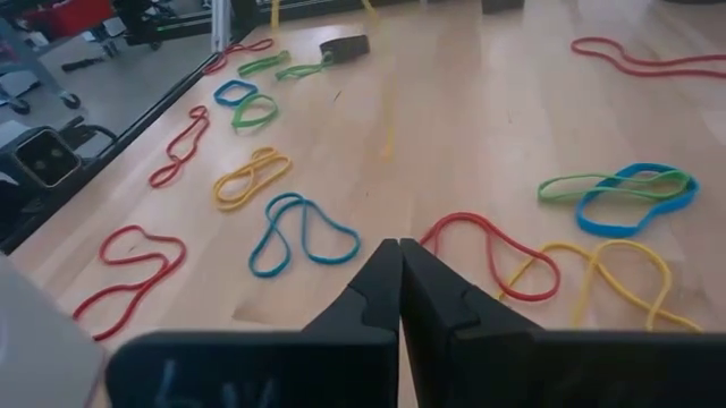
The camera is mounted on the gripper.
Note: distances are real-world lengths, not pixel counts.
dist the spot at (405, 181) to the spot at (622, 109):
176 millimetres
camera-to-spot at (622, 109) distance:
278 millimetres
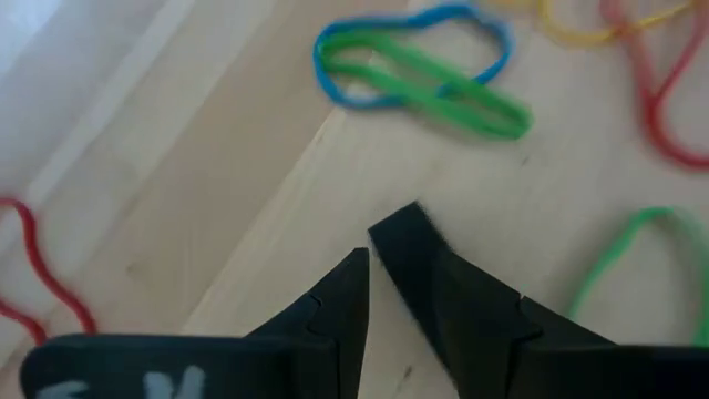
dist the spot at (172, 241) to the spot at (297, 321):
93 millimetres
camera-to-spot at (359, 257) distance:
98 millimetres
